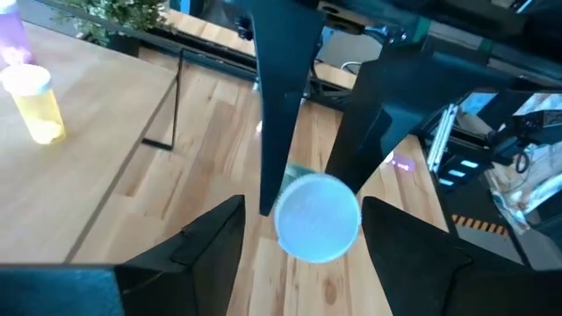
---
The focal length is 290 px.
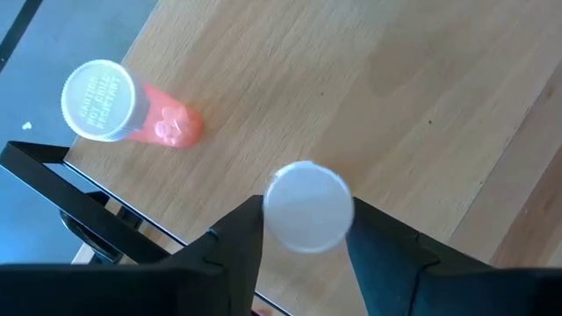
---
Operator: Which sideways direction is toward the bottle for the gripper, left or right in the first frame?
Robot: Left
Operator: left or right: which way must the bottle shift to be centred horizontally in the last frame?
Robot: Right
